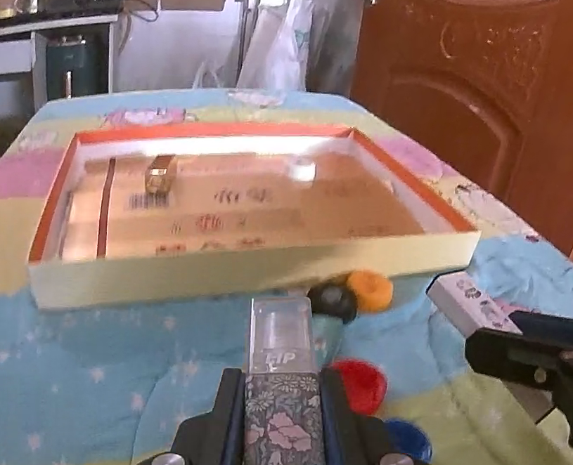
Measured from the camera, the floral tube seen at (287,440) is 9.7 centimeters away.
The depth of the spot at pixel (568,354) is 11.8 centimeters.
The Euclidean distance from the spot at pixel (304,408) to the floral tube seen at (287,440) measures 1.0 centimeters.
